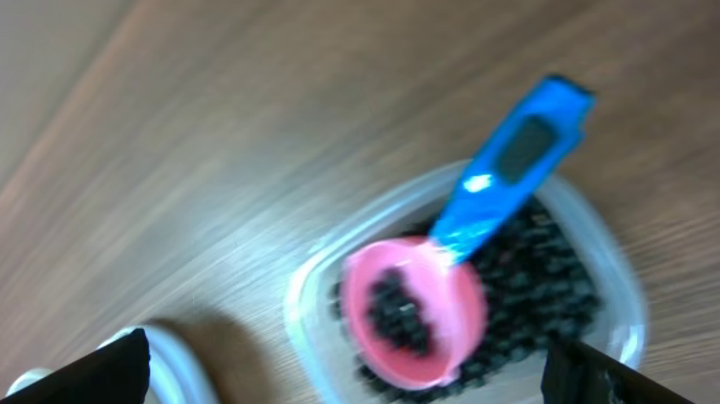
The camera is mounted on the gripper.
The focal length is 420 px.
Q: Right or left: which way to slide the gripper toward the scoop at x=536, y=135? Reply in plain English.
A: Should be right.
Q: Vertical offset of the scoop at x=536, y=135 w.r.t. gripper axis, tool frame. Use m. Reply in plain English.
A: Move 0.031 m up.
Q: Tell me how much farther the gripper must advance to line up with the scoop at x=536, y=135. Use m. Reply in plain English.
A: About 0.076 m.
